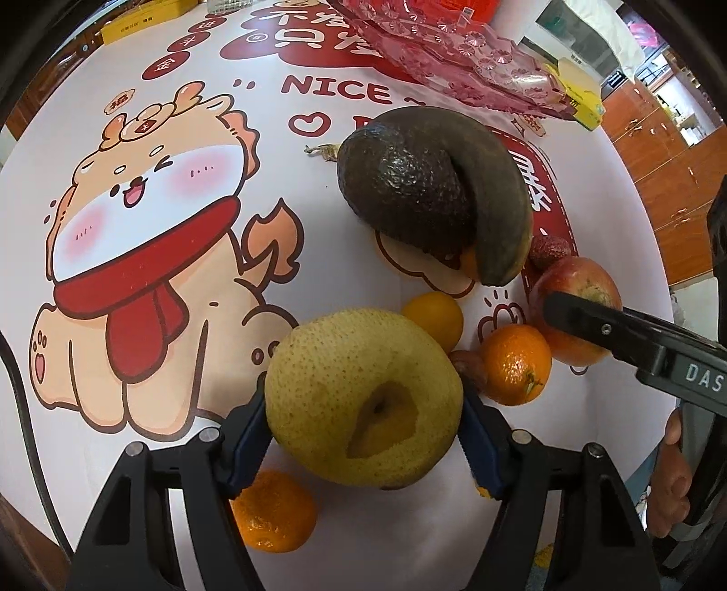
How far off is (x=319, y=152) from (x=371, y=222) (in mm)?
71

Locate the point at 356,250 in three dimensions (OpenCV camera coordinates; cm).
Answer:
(-0.3, -3.1, 14.9)

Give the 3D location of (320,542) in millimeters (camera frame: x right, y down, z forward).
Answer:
(-22, 125, 109)

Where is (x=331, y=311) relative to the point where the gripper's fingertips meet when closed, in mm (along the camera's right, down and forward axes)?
(-15, -33, 8)

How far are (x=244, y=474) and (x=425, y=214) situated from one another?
4.79 inches

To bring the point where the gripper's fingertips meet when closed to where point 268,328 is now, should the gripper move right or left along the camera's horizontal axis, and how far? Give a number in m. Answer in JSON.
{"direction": "left", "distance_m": 0.045}

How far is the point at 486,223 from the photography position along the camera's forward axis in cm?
11.2

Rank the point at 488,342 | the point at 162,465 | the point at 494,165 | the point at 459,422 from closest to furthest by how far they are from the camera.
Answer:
the point at 162,465 → the point at 459,422 → the point at 494,165 → the point at 488,342

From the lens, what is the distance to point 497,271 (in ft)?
0.37

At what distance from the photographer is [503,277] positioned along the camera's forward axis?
113mm

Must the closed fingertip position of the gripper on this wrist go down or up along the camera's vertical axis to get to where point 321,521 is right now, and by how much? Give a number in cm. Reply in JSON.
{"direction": "down", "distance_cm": 7.6}

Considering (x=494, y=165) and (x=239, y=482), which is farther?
(x=494, y=165)

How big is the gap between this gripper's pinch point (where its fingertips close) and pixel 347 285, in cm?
4.9

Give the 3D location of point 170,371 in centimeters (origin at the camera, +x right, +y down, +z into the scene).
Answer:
(-9.5, 3.1, 11.2)

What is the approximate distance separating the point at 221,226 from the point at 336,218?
6.5 cm

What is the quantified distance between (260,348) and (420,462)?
88 millimetres

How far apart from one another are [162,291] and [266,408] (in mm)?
91

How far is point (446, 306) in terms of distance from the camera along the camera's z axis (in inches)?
4.91

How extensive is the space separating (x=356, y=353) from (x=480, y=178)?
100 millimetres

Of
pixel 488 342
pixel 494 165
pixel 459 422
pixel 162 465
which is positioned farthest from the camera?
pixel 488 342

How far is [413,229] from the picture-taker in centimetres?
12.4

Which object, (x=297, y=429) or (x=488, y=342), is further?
(x=488, y=342)

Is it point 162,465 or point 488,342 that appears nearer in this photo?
point 162,465

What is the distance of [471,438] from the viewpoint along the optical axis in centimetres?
8.1

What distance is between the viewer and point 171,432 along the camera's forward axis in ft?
0.35

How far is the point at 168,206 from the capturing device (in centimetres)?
12.8

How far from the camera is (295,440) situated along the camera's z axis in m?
0.07
